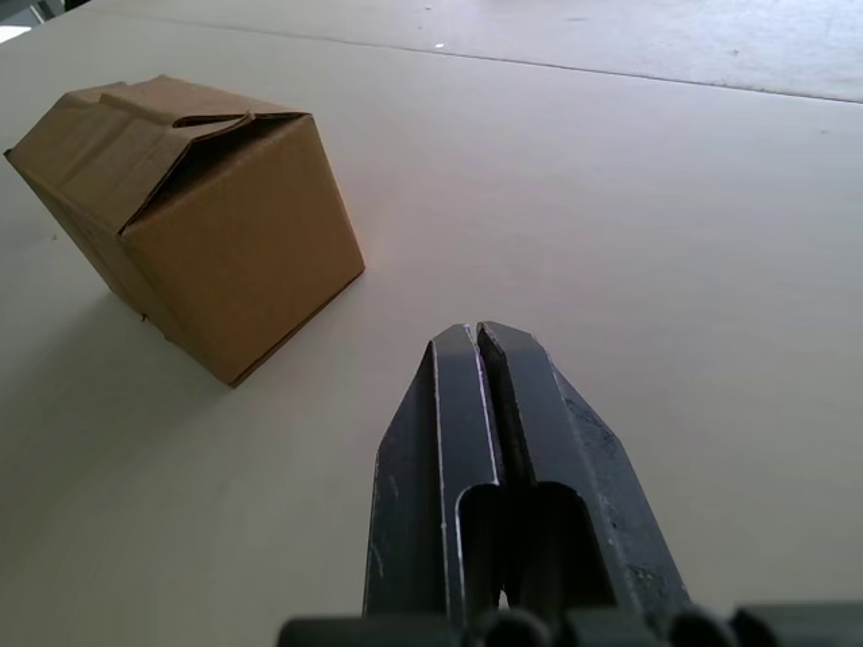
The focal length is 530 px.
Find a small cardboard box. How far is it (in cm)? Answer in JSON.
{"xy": [196, 192], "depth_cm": 14.7}
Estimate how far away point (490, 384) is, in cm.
7.6
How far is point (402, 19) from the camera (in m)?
0.375
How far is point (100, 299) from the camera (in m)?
0.230
